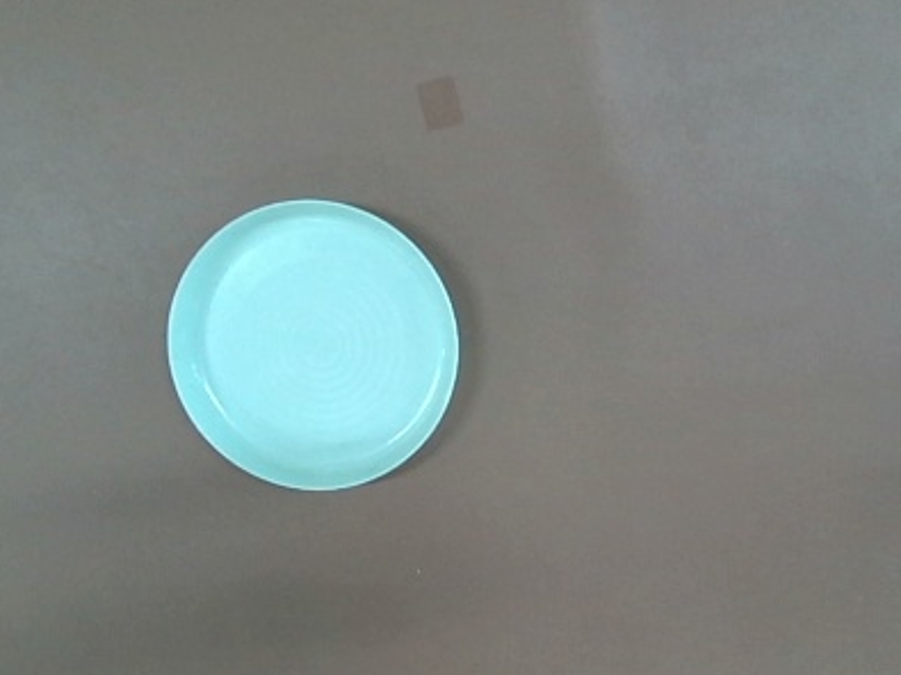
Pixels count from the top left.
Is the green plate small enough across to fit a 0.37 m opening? yes
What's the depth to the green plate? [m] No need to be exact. 0.57
